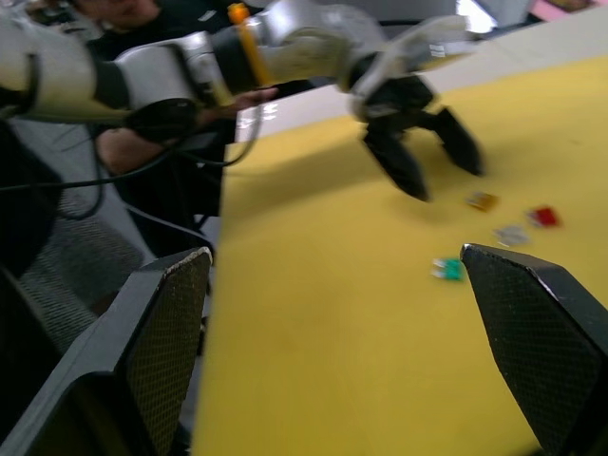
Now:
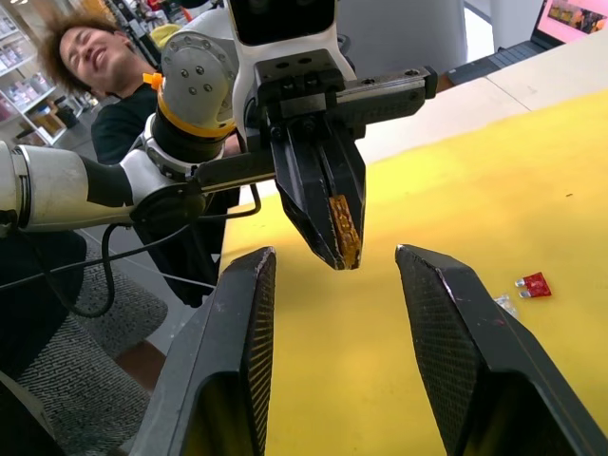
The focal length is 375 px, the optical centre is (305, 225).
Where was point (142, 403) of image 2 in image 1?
hidden
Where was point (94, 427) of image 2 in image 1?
hidden
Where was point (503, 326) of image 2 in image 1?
on the gripper
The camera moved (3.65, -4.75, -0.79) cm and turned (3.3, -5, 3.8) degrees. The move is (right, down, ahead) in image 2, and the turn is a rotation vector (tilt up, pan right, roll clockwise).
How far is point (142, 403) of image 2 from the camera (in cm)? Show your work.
Same point in image 1: hidden, so can't triangulate
Depth by eye ≈ 67.4 cm
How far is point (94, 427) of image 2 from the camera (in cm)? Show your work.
Same point in image 1: hidden, so can't triangulate
Depth by eye ≈ 59.4 cm
